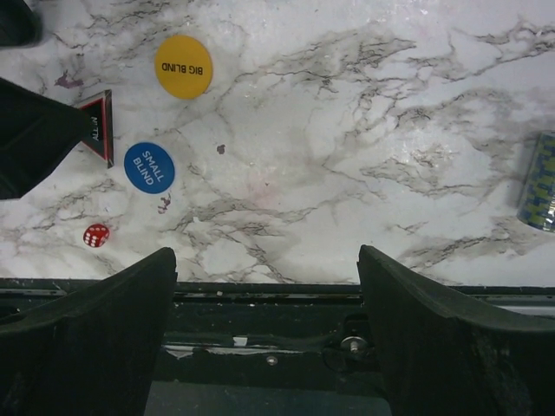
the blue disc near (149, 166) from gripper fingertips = 208 mm
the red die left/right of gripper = left
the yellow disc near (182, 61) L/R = left
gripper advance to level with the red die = 119 mm
